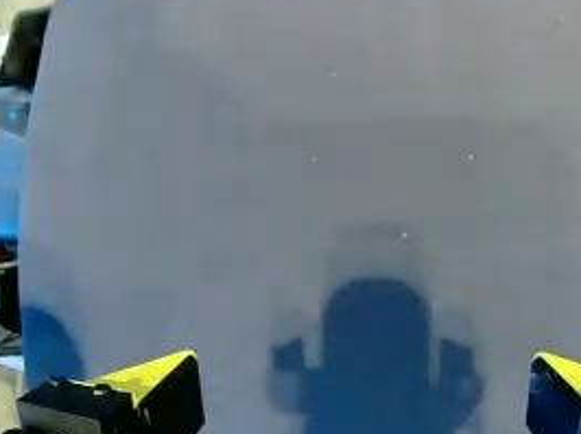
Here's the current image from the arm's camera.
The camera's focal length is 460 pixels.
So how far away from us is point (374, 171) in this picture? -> Maybe 0.291m.
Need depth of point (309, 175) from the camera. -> Its depth is about 0.300m.
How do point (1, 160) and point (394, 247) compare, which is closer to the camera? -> The closer one is point (394, 247).
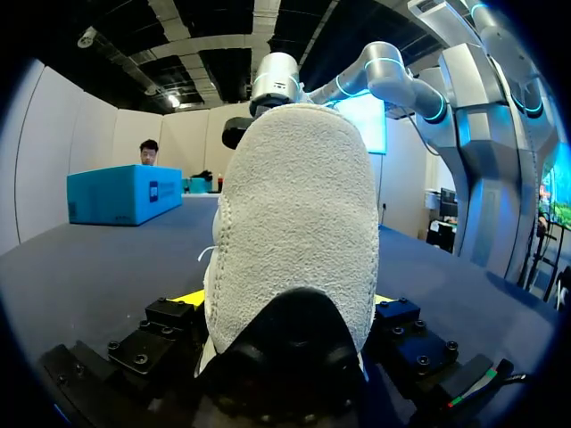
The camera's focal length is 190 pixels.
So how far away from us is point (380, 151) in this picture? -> Maybe 1.427m.
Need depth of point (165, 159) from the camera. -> Its depth is about 2.292m.
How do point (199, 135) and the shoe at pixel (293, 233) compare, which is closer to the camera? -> The closer one is the shoe at pixel (293, 233).
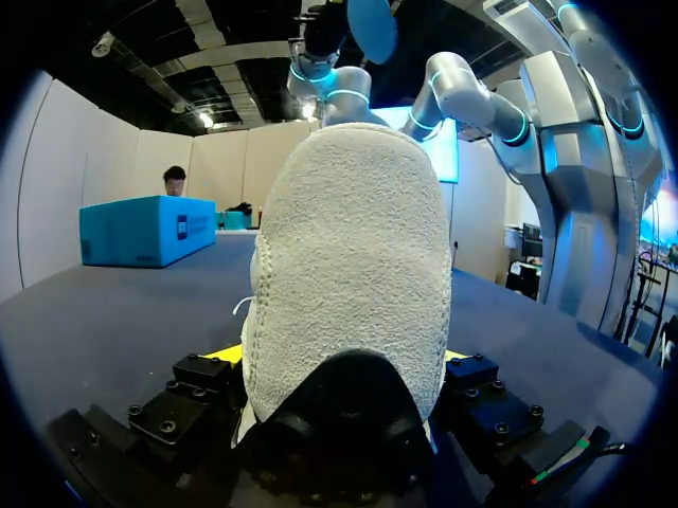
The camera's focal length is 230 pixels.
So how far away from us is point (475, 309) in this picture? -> Maybe 0.245m.
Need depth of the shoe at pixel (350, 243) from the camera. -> Its depth is about 0.056m.
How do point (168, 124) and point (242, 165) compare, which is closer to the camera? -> The closer one is point (242, 165).
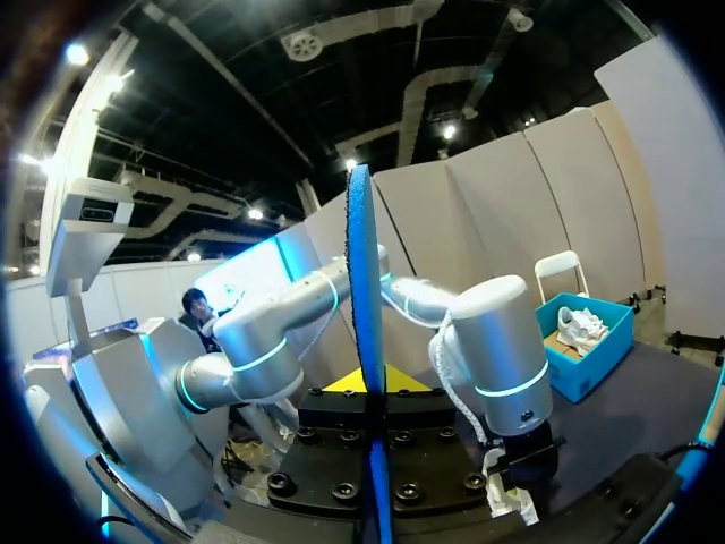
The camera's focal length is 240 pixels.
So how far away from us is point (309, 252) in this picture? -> Maybe 2.077m.
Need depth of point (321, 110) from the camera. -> Its depth is about 3.313m.
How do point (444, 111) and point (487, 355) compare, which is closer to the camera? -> The closer one is point (487, 355).
